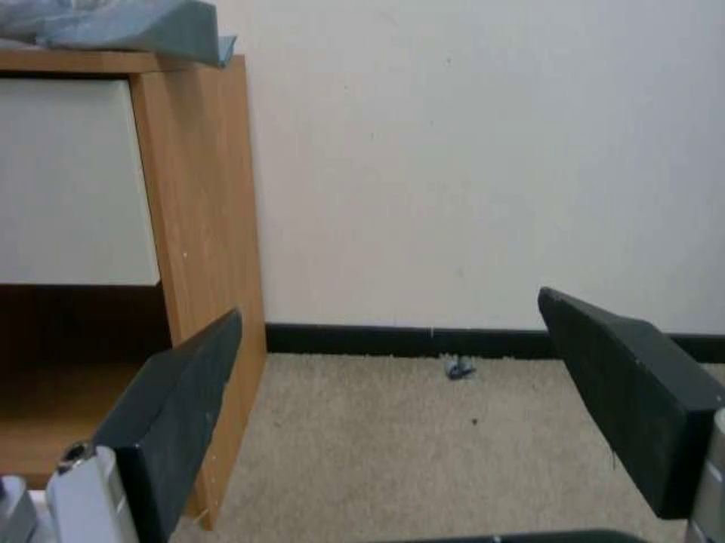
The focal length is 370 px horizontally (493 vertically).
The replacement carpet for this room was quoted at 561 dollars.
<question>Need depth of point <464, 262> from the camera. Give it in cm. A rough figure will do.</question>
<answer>73 centimeters</answer>
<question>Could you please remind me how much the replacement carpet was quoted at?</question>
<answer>The replacement carpet was quoted at 561 dollars.</answer>
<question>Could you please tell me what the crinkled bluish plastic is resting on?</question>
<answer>On top of the wooden cabinet</answer>
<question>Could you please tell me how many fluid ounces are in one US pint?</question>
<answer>There are 16 US fluid ounces in one US pint.</answer>
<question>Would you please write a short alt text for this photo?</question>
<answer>A gripper's two dark fingers face a plain white wall, with a wooden cabinet on the left and beige carpet below.</answer>
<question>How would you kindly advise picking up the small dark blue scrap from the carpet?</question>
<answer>Pinch it gently from above</answer>
